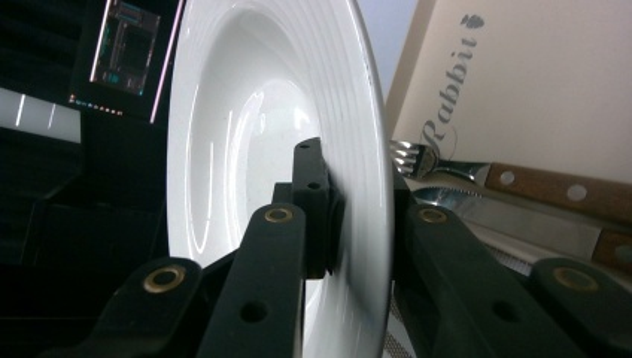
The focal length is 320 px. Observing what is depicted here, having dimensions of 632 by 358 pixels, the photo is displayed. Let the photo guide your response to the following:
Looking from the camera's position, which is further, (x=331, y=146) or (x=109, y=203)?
(x=109, y=203)

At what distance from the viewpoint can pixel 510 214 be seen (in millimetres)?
155

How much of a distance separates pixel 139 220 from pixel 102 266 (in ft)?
0.777

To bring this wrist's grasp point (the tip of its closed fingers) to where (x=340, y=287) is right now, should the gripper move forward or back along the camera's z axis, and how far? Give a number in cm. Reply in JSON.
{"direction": "back", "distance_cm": 2.2}

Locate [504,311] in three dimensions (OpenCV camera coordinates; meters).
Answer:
(0.031, 0.022, 0.053)

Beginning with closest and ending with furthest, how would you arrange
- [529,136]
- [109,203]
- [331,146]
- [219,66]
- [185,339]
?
[185,339] < [331,146] < [529,136] < [219,66] < [109,203]

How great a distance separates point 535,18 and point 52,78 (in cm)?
225.3

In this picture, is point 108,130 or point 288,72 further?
point 108,130

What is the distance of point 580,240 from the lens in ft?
0.412

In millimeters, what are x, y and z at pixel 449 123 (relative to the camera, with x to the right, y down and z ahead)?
(84, -35, 203)

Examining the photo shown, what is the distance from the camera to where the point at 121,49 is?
151.1 cm

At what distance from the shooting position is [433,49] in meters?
0.231

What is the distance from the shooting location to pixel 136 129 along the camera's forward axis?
5.274 feet

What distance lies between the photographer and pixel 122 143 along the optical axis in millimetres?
1630

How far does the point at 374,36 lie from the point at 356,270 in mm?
285

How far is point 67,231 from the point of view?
128.6 cm

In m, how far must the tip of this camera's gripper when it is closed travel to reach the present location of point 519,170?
0.086

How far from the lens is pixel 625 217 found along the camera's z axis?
0.111 m

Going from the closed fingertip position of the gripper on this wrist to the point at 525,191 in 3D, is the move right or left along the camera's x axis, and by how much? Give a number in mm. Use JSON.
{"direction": "right", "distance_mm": 81}

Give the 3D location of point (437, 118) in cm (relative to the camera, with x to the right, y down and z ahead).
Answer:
(8.0, -4.0, 21.3)

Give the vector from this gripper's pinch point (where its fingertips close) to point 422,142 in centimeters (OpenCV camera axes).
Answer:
(6.3, -2.7, 10.9)

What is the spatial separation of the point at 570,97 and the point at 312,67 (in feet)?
0.407

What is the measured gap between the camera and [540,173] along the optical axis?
0.135 meters

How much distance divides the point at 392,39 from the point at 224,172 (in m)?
0.186

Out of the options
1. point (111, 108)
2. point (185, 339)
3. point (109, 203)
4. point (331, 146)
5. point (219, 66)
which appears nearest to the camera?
point (185, 339)

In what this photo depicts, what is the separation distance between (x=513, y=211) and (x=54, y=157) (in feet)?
7.639

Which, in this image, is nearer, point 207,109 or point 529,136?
point 529,136
